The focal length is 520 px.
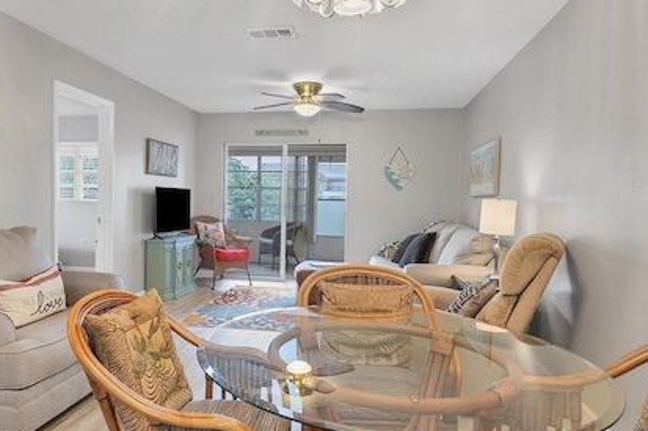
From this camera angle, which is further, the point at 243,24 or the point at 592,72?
the point at 243,24

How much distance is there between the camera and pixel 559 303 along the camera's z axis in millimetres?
3642

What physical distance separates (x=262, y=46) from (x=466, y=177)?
12.4 feet

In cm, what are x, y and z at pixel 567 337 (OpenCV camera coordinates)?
(147, 74, 348)

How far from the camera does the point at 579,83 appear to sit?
3.30m

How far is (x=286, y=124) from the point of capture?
7.71m

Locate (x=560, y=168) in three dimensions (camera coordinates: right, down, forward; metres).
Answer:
(1.50, -0.31, 3.57)

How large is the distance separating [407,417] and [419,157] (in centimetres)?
630

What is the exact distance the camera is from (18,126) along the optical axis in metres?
3.62

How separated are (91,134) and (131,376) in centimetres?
641

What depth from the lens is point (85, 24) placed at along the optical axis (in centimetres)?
364

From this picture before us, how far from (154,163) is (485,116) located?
384cm

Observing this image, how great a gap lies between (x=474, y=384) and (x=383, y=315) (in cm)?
92

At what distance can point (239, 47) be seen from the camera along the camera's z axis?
4336 mm

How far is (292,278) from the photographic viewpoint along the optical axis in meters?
8.03

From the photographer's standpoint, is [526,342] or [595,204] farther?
[595,204]

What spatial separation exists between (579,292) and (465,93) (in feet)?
12.1

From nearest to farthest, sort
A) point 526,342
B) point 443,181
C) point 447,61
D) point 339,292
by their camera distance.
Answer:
1. point 526,342
2. point 339,292
3. point 447,61
4. point 443,181

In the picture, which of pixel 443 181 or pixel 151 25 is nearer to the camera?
pixel 151 25

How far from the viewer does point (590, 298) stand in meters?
3.12

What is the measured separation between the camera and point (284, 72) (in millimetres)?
5250

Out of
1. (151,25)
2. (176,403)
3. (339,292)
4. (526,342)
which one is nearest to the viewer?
(176,403)

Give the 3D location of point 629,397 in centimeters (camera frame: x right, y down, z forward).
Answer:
(140, 84, 268)
